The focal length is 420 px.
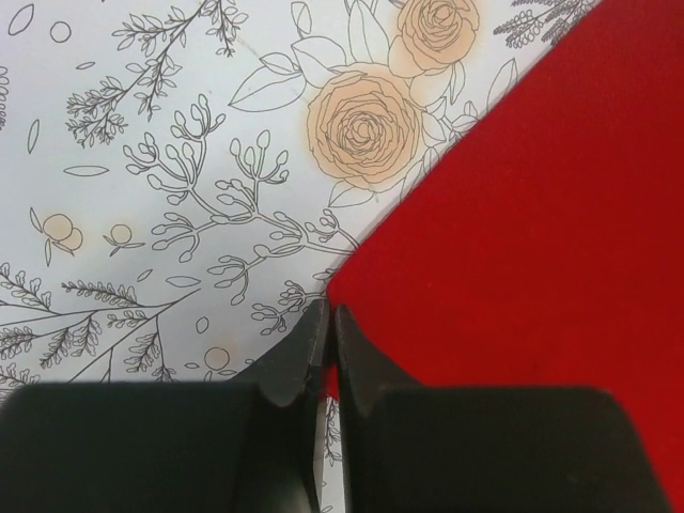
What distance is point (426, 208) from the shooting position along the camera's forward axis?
0.147m

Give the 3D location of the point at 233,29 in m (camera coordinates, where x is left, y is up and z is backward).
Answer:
(0.032, 0.073, -0.131)

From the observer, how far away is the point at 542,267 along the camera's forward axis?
153 millimetres

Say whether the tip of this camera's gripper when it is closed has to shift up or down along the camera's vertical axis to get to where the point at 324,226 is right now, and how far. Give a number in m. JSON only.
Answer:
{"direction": "up", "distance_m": 0.030}

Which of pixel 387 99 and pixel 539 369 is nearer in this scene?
pixel 387 99

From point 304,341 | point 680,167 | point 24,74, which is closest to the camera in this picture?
point 304,341

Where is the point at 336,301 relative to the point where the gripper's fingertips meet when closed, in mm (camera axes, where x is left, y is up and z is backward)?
(-2, 3, -1)

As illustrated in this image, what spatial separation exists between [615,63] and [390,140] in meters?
0.081

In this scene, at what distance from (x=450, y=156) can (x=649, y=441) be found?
146 millimetres

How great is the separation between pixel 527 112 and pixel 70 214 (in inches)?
6.23

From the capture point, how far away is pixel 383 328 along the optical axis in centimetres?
15.4

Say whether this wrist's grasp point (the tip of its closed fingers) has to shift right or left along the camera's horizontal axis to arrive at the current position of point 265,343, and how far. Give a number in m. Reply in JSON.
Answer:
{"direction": "left", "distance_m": 0.023}

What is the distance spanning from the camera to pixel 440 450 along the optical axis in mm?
30

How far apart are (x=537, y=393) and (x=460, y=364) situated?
0.439 ft

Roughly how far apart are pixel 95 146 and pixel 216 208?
0.140 ft

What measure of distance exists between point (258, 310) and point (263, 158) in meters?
0.053

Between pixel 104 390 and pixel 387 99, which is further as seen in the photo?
pixel 387 99

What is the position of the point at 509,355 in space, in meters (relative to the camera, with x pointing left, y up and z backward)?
(-0.067, -0.036, -0.160)

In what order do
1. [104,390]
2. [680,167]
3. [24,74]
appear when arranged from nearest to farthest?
[104,390]
[24,74]
[680,167]

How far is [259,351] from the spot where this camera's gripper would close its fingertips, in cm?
3.0

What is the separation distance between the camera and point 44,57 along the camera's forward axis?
128mm

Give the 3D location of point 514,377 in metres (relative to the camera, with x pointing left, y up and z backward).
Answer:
(-0.070, -0.046, -0.162)

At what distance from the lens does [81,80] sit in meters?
0.130

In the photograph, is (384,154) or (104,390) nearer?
(104,390)

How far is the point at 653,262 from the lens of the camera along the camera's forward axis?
15.5cm

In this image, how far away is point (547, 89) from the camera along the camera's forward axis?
0.463ft

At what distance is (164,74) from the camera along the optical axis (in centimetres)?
13.2
